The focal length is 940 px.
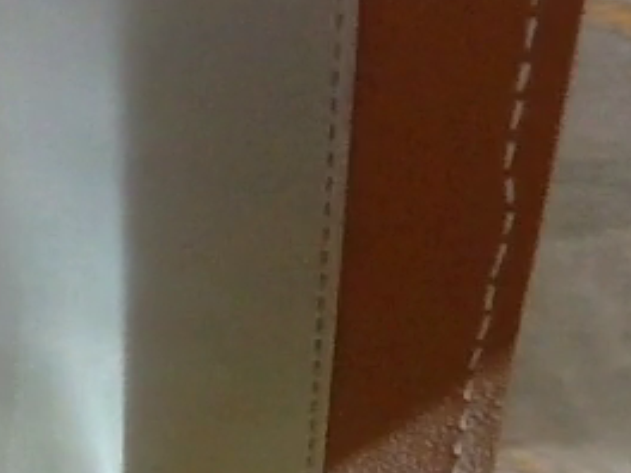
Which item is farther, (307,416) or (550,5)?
(307,416)

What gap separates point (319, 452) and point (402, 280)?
0.020m

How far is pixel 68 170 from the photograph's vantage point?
0.255 ft

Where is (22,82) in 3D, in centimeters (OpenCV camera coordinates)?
(-2.4, -1.2, 7.4)

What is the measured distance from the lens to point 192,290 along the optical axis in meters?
0.080

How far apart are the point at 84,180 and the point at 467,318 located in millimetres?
33

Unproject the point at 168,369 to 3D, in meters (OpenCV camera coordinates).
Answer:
(-0.013, 0.012, 0.085)

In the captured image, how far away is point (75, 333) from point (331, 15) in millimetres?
39

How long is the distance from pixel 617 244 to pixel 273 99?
45 mm

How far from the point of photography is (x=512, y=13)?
0.062 metres

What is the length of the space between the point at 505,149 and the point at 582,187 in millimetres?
29

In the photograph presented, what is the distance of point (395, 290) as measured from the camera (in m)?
0.074

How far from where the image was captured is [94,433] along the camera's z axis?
9.0 centimetres

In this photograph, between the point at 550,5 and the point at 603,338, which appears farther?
the point at 603,338

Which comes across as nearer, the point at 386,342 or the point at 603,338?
the point at 386,342

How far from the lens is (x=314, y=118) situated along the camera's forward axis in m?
0.069

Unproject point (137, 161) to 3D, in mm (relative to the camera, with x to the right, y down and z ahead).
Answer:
(-15, -6, 76)

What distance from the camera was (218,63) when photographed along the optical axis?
0.069m

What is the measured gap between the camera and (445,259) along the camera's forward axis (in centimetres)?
7.2

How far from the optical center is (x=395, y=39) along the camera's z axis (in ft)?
0.212
